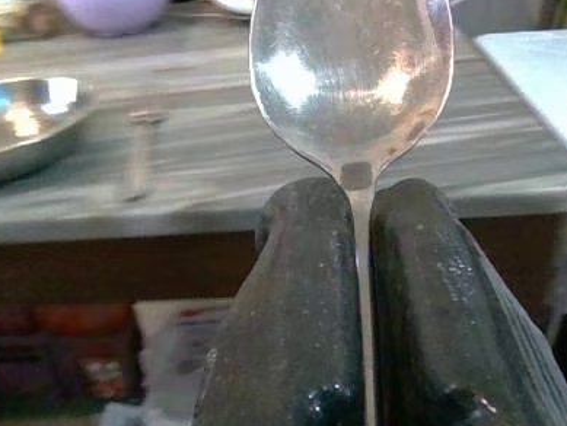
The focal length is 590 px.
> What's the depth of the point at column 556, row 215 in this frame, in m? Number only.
0.339
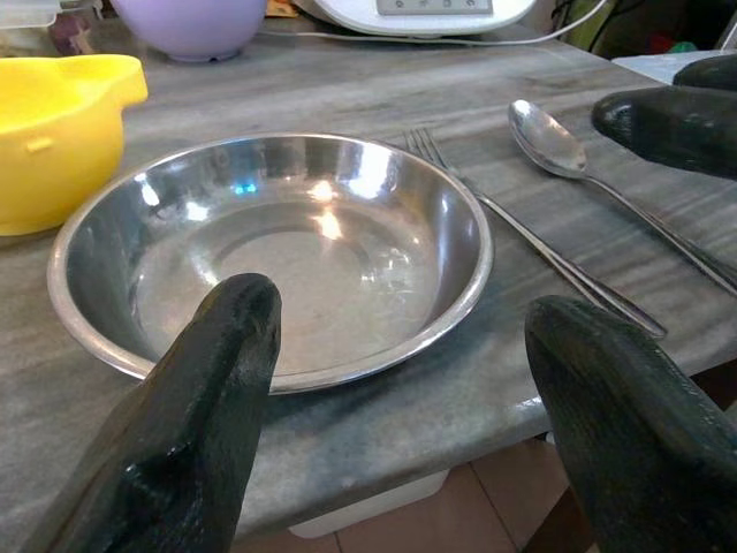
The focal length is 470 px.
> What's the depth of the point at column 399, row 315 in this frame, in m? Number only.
0.185
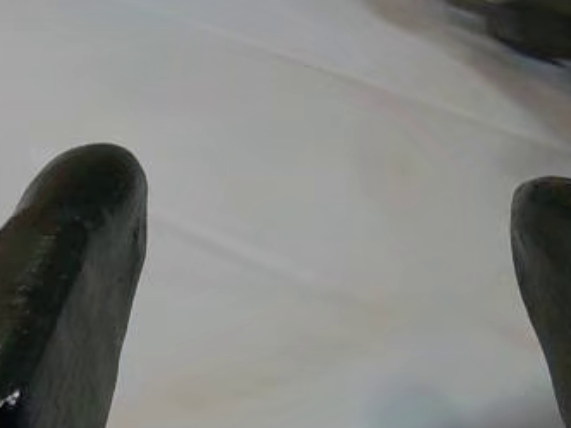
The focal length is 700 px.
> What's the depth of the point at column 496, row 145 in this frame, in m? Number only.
0.247
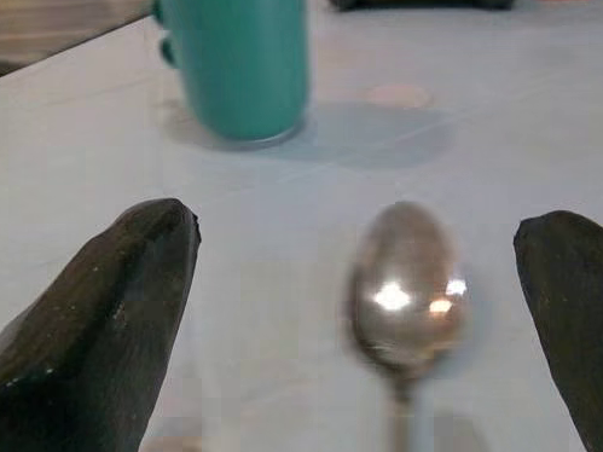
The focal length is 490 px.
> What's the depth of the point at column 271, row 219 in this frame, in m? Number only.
0.233
